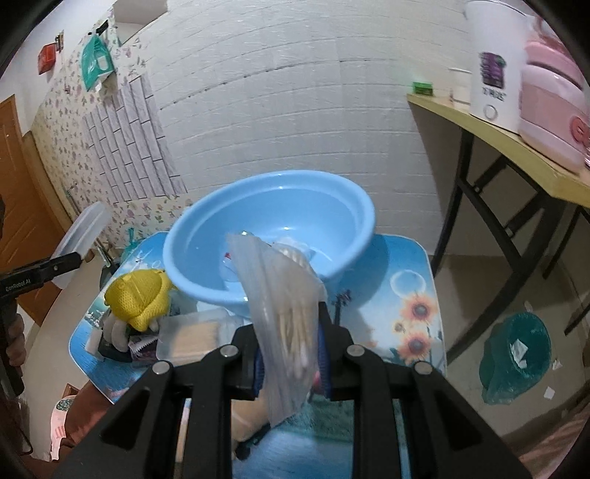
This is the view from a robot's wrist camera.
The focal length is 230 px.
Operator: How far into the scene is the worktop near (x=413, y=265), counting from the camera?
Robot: Estimated at 28.4 cm.
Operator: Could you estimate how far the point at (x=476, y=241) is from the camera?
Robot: Maybe 76.3 cm.
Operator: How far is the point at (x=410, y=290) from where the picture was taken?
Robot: About 25.5 cm from the camera.
